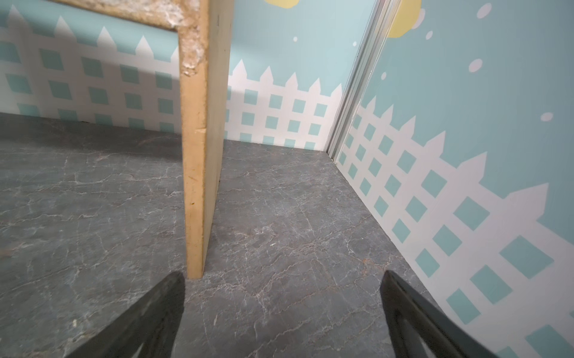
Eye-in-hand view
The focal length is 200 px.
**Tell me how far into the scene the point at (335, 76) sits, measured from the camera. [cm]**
48.1 cm

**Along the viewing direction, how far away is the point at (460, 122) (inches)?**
11.0 in

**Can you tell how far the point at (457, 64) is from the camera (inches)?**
11.2 in

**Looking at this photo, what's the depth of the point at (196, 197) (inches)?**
5.9 in

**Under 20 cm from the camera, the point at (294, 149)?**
no

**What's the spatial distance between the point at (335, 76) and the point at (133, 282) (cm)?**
50.6 cm

